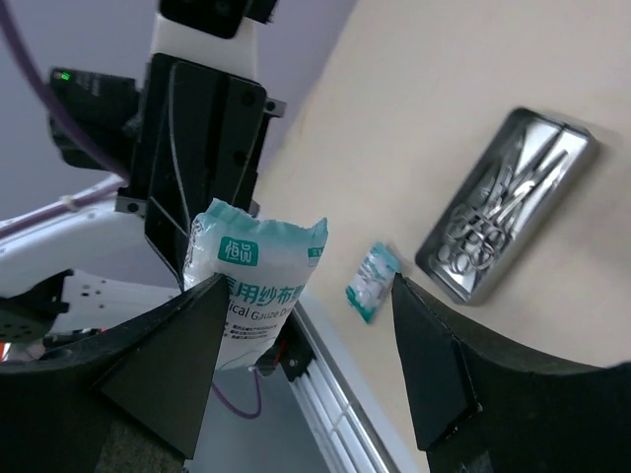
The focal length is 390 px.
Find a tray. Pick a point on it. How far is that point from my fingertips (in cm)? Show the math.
Where the fingertips would meet: at (309, 282), depth ≈ 14.9 cm
Tray: at (573, 152), depth ≈ 36.0 cm
Forward = object depth - fingertip depth = 36.0 - 14.9 = 21.1 cm
Right of the fingertips ≈ 24.0 cm
Down from the fingertips ≈ -9.6 cm
Straight-line distance = √(forward² + right² + down²) = √(21.1² + 24.0² + (-9.6)²) = 33.4 cm
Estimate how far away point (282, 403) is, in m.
0.642
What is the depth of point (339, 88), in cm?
68.7
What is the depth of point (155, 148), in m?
0.214
